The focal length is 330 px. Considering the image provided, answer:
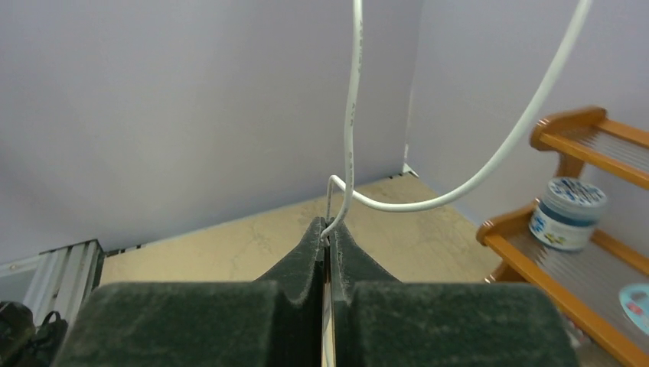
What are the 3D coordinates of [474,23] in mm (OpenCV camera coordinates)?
(252, -289, 575)

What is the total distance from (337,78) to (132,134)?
1.350 ft

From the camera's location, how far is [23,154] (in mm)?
549

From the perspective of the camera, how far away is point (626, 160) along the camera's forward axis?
33.1 cm

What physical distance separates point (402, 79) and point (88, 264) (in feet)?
2.469

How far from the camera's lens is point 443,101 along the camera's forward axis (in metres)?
0.700

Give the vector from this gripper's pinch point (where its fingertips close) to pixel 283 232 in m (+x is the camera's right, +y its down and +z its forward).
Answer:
(-0.095, 0.075, 0.535)

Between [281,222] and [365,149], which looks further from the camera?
[365,149]

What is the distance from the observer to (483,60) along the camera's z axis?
57.7 centimetres

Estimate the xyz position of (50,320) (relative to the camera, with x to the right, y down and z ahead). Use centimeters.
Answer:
(-44.7, 21.0, 52.3)

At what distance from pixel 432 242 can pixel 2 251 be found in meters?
0.813

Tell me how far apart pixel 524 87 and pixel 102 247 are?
847 millimetres

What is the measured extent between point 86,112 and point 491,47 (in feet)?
2.263

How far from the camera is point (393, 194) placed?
0.783 meters

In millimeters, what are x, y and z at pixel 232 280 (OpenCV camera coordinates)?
(-174, 161, 585)

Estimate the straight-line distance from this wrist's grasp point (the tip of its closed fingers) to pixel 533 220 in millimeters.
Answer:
383

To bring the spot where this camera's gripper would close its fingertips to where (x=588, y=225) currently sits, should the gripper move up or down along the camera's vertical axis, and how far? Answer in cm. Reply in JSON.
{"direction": "down", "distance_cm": 2.6}

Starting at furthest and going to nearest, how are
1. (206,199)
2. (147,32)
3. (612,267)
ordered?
(206,199), (147,32), (612,267)

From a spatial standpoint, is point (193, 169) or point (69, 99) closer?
point (69, 99)

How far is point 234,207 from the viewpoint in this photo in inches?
30.12

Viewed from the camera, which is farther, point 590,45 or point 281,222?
point 281,222

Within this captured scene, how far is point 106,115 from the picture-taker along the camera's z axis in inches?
22.35

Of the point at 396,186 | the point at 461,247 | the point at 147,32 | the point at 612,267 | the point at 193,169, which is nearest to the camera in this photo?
the point at 612,267

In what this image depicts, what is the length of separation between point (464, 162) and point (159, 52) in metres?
0.601

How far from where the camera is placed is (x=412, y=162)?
0.868 meters

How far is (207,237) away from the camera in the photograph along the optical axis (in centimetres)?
68.1

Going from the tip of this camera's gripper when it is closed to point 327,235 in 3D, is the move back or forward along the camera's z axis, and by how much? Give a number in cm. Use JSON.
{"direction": "back", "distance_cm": 3.2}
